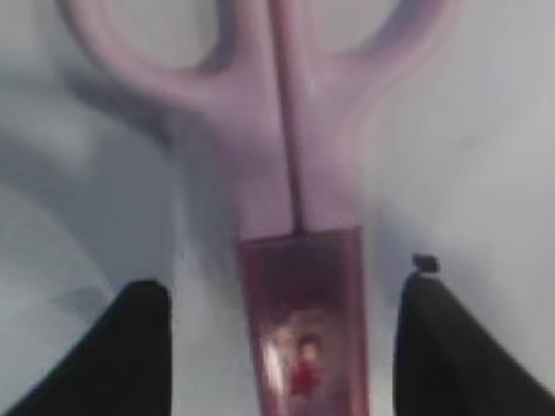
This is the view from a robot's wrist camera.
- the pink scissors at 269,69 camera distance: 0.116 m
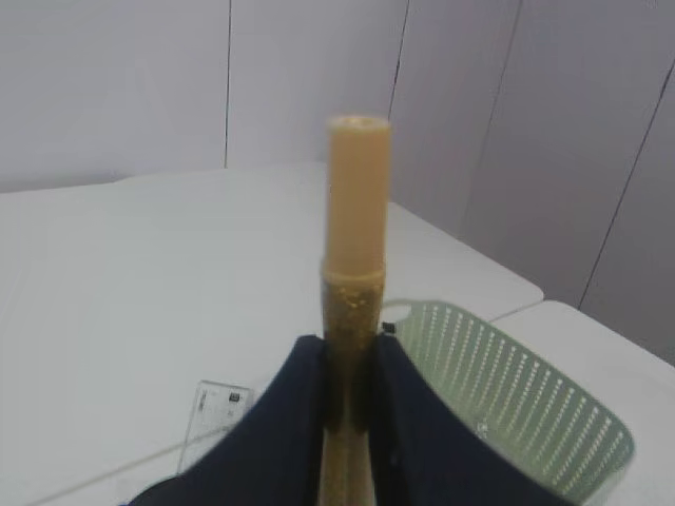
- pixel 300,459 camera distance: 0.072 m
